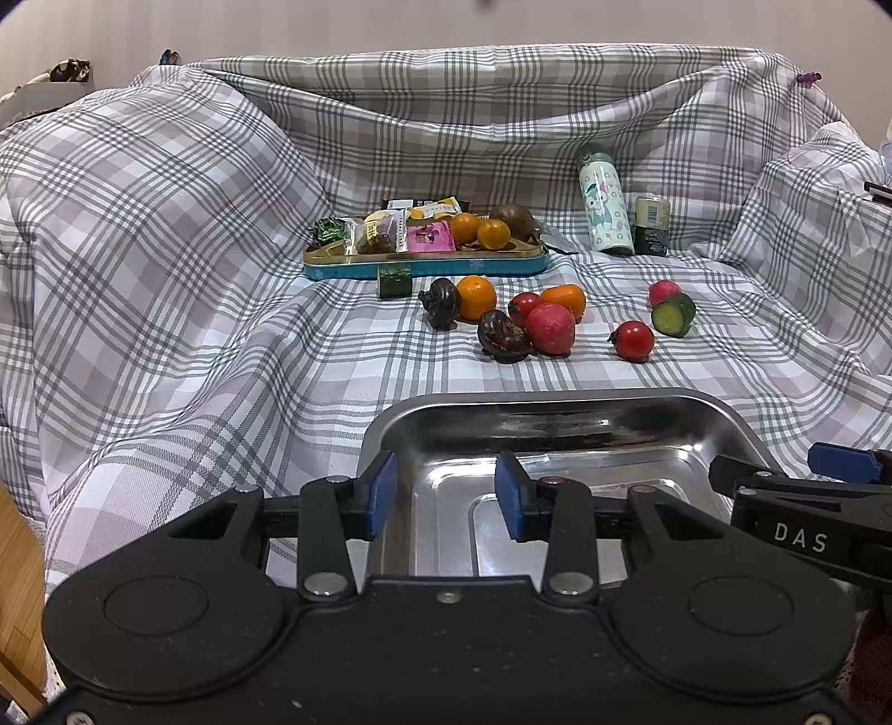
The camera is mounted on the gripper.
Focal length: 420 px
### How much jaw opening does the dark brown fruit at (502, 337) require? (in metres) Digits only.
0.047

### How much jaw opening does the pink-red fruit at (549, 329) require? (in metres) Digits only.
0.042

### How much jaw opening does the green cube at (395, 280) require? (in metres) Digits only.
0.037

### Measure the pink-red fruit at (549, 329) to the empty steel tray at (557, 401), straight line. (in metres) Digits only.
0.081

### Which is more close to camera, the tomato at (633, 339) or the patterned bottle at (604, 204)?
tomato

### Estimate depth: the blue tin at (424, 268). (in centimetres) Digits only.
48.0

